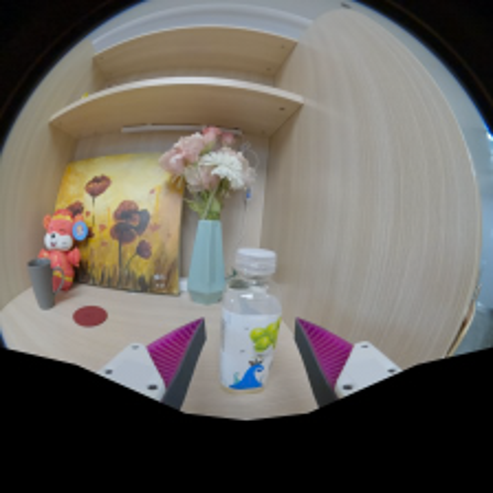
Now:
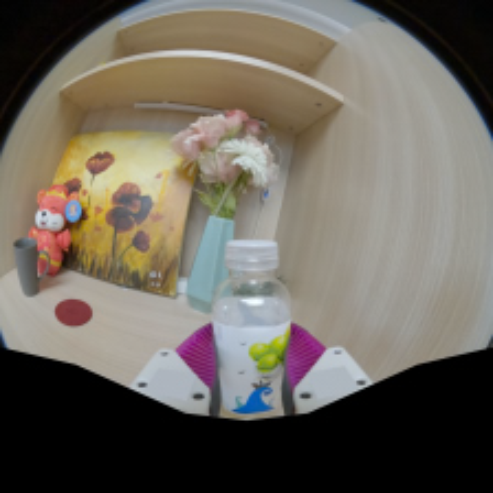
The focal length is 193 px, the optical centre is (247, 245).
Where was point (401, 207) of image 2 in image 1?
[350, 188]
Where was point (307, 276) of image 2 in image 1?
[288, 260]
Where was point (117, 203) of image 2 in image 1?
[119, 219]
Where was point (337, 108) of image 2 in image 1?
[299, 109]
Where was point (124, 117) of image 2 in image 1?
[113, 142]
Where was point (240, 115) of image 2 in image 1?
[214, 131]
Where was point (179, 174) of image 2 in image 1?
[169, 188]
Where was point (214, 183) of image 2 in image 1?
[200, 192]
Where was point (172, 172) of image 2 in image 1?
[163, 187]
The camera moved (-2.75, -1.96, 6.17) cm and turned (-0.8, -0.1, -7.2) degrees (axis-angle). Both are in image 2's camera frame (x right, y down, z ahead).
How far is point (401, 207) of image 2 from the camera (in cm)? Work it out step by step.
Match in image 1: (350, 188)
Lens distortion: too large to triangulate
Estimated depth ≈ 16.0 cm
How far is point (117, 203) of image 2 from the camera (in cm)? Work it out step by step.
Match in image 1: (119, 219)
Lens distortion: too large to triangulate
Estimated depth ≈ 37.8 cm
